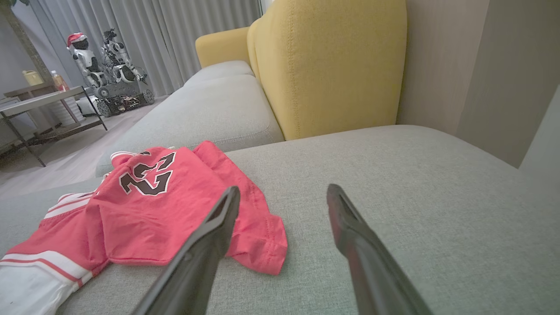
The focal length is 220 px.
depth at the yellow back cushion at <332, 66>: 48.7 centimeters
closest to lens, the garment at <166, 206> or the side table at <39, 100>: The garment
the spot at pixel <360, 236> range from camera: 7.7 centimeters
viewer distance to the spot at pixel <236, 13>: 301.4 centimeters
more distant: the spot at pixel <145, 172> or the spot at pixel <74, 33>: The spot at pixel <74, 33>
